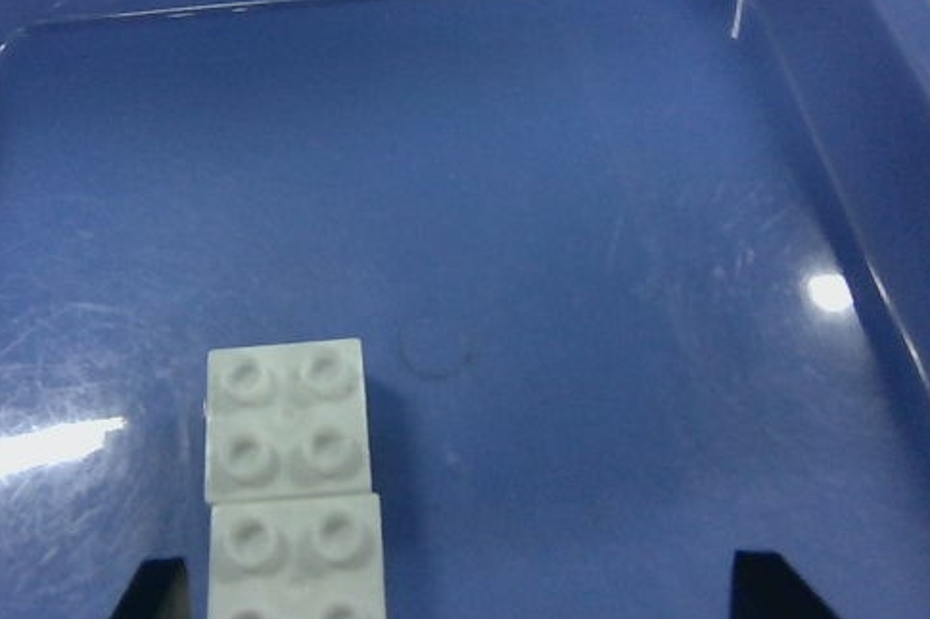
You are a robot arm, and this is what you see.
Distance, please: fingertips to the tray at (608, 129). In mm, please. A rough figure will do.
That's about 127 millimetres.
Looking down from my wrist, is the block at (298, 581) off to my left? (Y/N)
Y
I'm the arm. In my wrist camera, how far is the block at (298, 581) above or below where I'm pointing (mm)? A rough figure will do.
The block at (298, 581) is 2 millimetres down.
